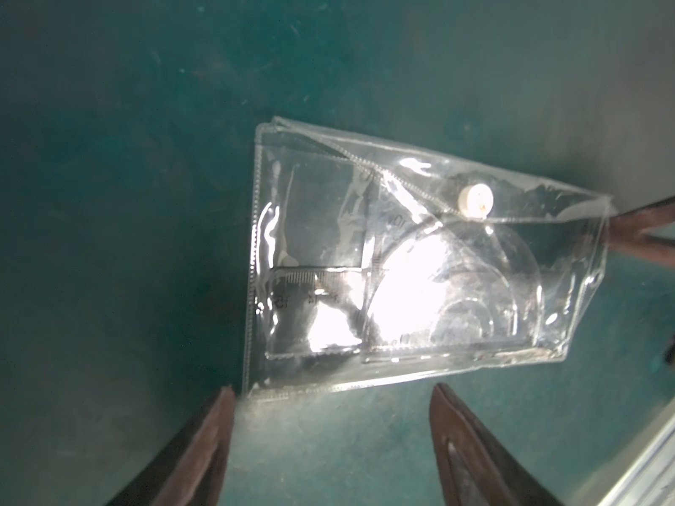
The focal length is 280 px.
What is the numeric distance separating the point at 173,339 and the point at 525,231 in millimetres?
153

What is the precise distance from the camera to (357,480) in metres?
0.126

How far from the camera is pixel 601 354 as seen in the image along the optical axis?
18.2cm

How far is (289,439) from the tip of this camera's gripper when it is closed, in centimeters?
2.8

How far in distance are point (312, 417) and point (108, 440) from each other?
0.066 meters

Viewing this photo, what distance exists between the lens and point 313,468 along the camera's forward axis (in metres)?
0.117

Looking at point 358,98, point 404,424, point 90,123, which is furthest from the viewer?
point 404,424

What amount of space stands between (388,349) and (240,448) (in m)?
0.065

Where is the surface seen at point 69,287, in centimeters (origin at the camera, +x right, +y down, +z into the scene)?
(-7.3, 0.9, 7.6)

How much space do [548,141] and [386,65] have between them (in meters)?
0.089

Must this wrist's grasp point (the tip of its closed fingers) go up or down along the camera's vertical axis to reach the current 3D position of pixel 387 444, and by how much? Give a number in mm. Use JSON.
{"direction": "down", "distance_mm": 32}

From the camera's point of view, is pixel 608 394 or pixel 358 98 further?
pixel 608 394

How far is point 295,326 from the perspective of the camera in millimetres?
103

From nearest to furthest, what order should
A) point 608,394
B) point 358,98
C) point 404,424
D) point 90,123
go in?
point 90,123 < point 358,98 < point 404,424 < point 608,394

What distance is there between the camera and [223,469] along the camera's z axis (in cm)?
8.6

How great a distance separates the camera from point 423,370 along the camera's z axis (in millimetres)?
129

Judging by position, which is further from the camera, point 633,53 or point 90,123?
point 633,53

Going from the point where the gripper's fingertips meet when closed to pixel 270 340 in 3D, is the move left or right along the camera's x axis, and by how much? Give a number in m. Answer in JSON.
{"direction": "left", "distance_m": 0.021}

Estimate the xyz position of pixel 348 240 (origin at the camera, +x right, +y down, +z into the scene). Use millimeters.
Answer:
(4, -5, 104)

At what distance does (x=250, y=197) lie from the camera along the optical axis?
0.292ft

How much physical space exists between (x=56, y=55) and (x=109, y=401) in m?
0.089

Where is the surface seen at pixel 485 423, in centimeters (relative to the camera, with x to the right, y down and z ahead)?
(7.7, 8.3, 15.2)

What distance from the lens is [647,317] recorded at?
194 millimetres

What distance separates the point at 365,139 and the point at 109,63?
0.075 meters

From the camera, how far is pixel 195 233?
0.279 feet

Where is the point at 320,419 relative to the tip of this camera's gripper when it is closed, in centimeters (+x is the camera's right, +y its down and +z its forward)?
(-0.5, 1.3, 1.7)

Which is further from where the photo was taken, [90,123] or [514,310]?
[514,310]
